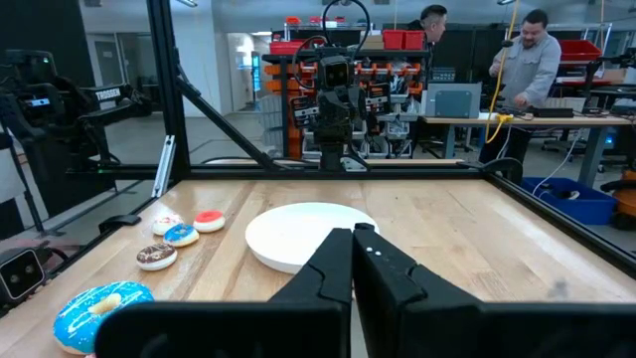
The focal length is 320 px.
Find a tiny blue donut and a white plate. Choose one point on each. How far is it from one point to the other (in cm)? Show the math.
Tiny blue donut: at (182, 235), depth ≈ 45.7 cm
White plate: at (288, 232), depth ≈ 48.7 cm
Offset across the image ≈ 15.0 cm
Depth offset = 48.7 − 45.7 = 3.0 cm
Straight-line distance = √(offset across the image² + depth offset²) = √(15.0² + 3.0²) = 15.3 cm
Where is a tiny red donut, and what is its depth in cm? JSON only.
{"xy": [211, 215], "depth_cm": 52.1}
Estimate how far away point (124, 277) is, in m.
0.388
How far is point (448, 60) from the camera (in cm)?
358.5
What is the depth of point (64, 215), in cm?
242.2
